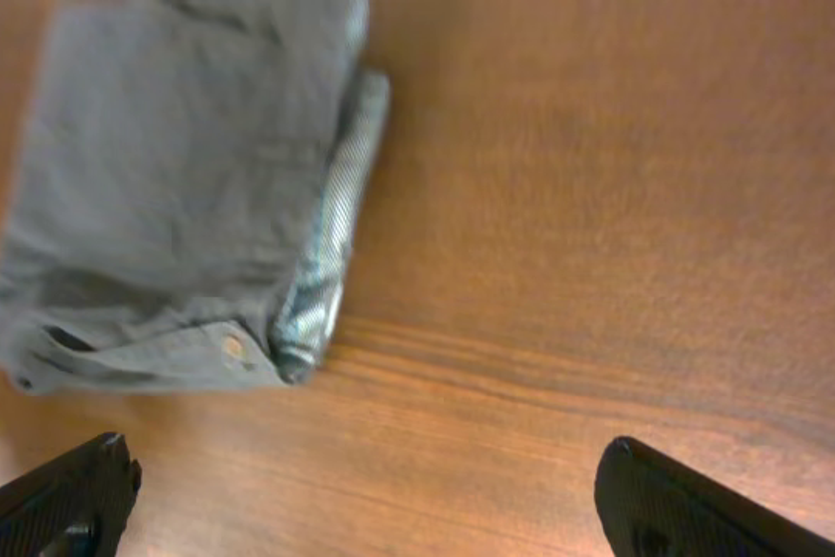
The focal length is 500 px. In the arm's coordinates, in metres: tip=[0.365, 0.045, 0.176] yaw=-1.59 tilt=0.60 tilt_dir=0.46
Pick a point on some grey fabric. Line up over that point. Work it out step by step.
Grey fabric: at (203, 132)
Where the gripper would land: (472, 371)
Error right in the picture ≈ -0.159 m
Error up in the picture ≈ 0.145 m
Picture right, in the arm's axes = (cos(yaw), sin(yaw)) = (cos(-1.59), sin(-1.59)) = (-0.019, -1.000)
Picture up, in the arm's axes = (-sin(yaw), cos(yaw)) = (1.000, -0.019)
Move = error right * picture right + error up * picture up = -0.159 * (-0.019, -1.000) + 0.145 * (1.000, -0.019) = (0.148, 0.156) m
Goal = tip + move = (0.365, 0.045) + (0.148, 0.156) = (0.513, 0.201) m
Distance to move = sqrt(0.148^2 + 0.156^2) = 0.215 m
Lined up before moving (within 0.02 m)? 0.215 >= 0.02, so no
